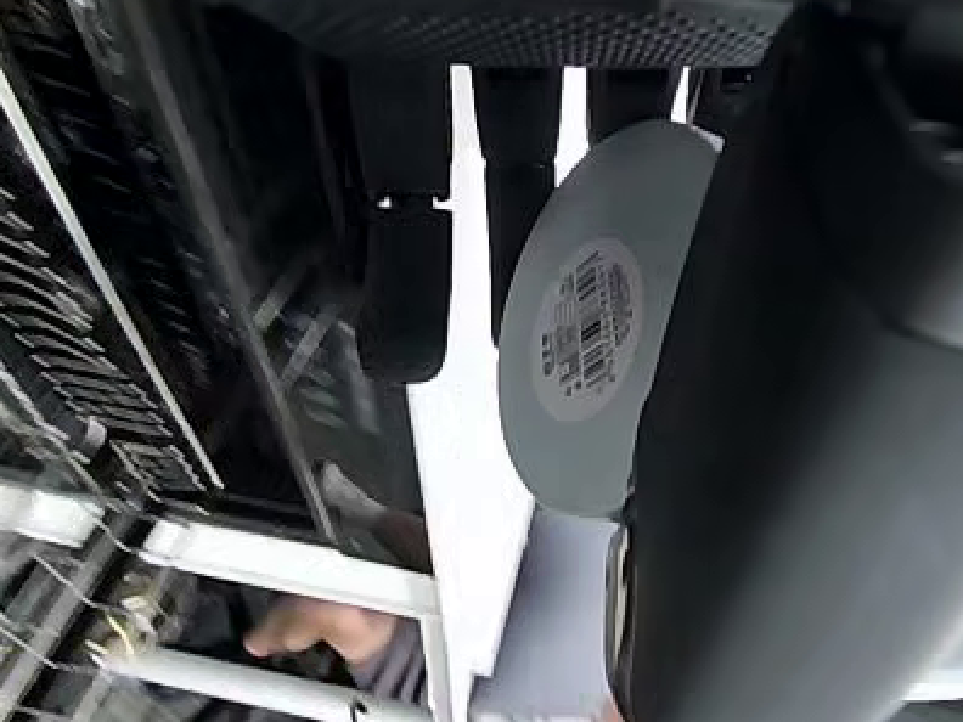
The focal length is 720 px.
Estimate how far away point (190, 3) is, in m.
0.28
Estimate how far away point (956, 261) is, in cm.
4.1
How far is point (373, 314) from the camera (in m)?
0.14
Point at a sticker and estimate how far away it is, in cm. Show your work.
Location: (592, 312)
Opposite edges: (565, 421), (610, 240)
Span in pixels = sqrt((610 - 565)**2 + (421 - 240)**2) = 187 px
Physical span ~ 2.8 cm
Distance from the camera = focal length * physical span / span in pixels = 720 * 2.8 / 187 = 10.8 cm
